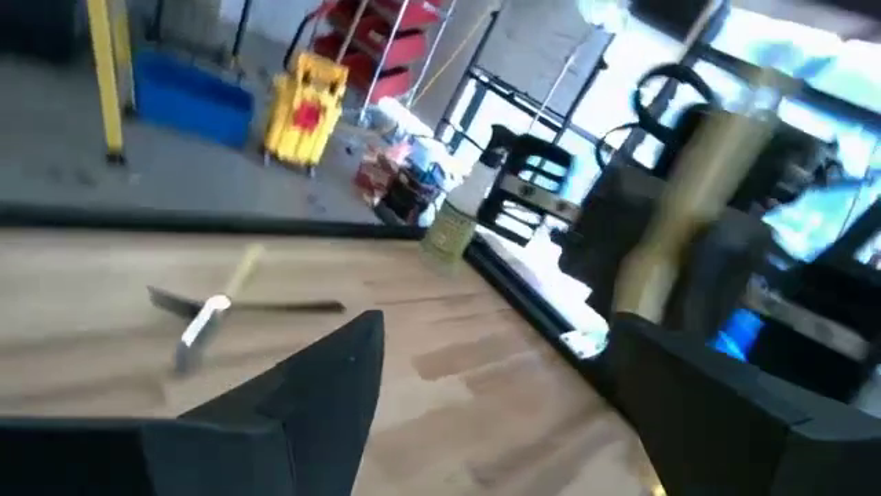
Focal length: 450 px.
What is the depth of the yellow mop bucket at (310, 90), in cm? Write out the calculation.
True size ≈ 64.1 cm
Edges: (287, 163), (319, 57)
Size in pixels = √((319 - 287)² + (163 - 57)²) = 111 px
Distance from the camera = focal length · true size / size in pixels = 450 · 64.1 / 111 = 259.9 cm
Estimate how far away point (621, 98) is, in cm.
326.4
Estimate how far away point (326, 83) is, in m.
2.500
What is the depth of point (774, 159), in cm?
22.7
